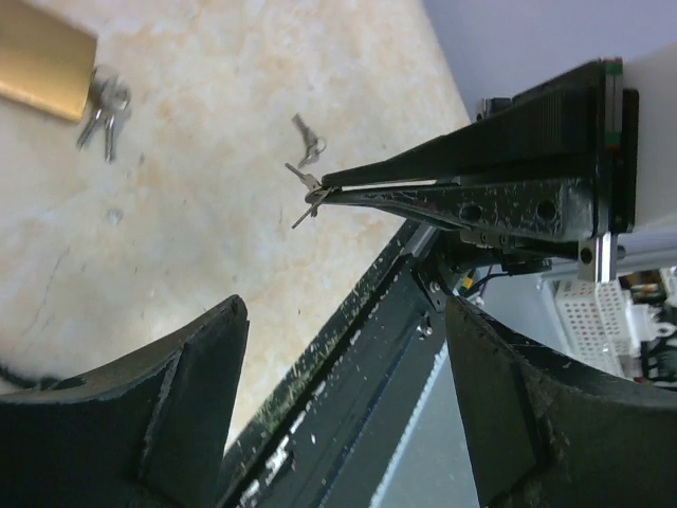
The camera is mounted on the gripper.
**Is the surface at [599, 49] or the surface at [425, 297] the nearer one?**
surface at [425, 297]

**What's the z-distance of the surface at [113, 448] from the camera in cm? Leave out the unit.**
6.6

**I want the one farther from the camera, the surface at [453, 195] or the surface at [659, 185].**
surface at [453, 195]

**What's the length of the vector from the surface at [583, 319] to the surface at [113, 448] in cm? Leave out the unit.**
97.2

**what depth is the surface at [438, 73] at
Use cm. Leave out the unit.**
63.3

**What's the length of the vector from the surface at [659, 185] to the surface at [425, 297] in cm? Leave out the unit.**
35.7

